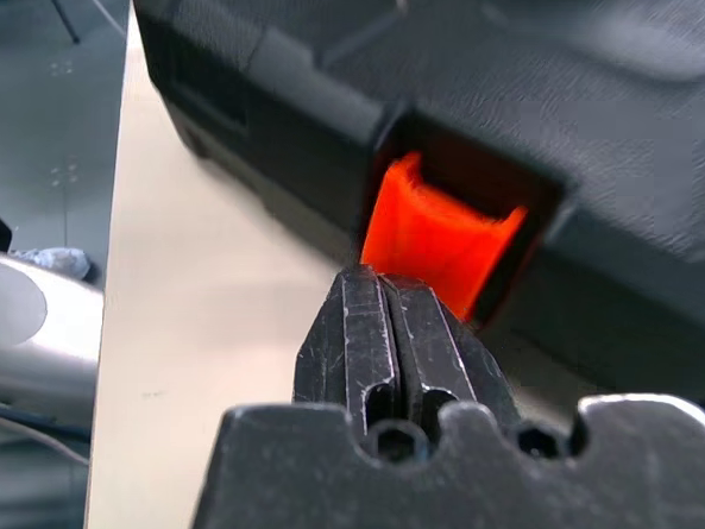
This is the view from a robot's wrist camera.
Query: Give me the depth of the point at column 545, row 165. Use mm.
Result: Approximately 96 millimetres
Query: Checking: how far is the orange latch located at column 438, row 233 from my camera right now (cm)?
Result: Approximately 10.3 centimetres
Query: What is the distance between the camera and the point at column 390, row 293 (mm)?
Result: Approximately 90 millimetres
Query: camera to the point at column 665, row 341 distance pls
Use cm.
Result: Approximately 9.3 centimetres
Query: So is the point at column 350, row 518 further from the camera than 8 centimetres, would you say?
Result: No
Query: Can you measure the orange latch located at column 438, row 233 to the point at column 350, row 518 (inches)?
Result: Approximately 2.8 inches
